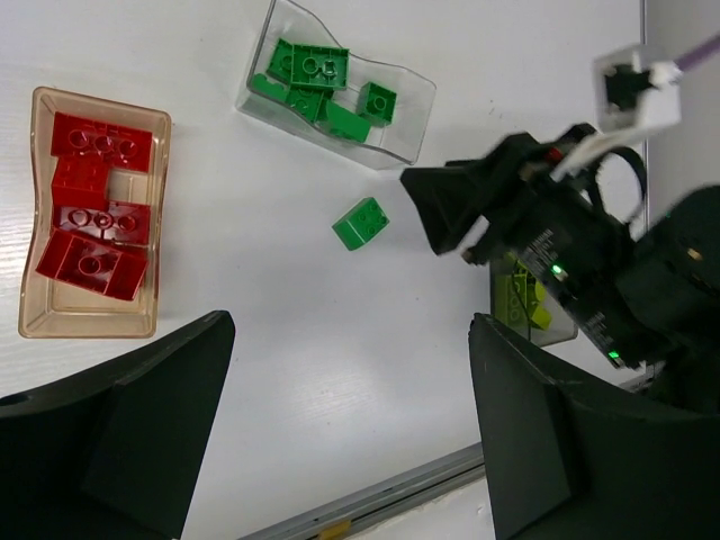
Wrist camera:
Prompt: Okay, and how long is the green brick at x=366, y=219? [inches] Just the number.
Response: 1.9

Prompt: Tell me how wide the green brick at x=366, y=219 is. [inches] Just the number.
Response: 1.3

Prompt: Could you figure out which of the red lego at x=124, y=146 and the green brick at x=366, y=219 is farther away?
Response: green brick

